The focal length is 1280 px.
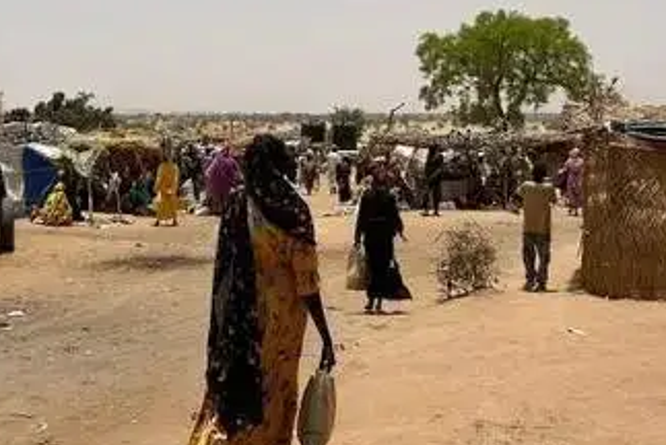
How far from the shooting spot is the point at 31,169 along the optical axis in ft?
99.2

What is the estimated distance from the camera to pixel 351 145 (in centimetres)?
5200

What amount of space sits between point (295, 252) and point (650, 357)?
521 cm

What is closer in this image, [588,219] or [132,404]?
[132,404]

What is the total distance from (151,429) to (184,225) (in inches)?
798

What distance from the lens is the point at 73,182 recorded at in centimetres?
2995

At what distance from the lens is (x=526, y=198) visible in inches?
591

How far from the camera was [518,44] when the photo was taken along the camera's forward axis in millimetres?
66601

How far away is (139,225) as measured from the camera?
28.2 metres

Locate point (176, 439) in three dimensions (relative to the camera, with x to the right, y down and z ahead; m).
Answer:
(-0.97, 1.34, 7.92)

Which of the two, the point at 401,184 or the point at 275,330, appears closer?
the point at 275,330

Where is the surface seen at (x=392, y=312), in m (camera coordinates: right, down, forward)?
(0.66, 0.98, 14.12)

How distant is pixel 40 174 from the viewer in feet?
99.1

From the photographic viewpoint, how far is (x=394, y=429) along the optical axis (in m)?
7.71

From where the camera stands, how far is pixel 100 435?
8129 millimetres

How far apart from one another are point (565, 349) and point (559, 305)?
2.88 meters

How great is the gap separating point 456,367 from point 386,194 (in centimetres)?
480

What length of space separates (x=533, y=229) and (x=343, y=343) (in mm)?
4198

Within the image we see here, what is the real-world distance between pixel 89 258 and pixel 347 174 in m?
16.7

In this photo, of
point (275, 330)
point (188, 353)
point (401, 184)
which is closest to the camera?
point (275, 330)

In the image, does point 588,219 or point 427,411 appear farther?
point 588,219

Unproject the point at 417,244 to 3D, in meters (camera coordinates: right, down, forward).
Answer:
(1.53, 0.39, 23.27)

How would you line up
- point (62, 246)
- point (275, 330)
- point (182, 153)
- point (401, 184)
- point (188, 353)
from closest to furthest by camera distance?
point (275, 330)
point (188, 353)
point (62, 246)
point (401, 184)
point (182, 153)
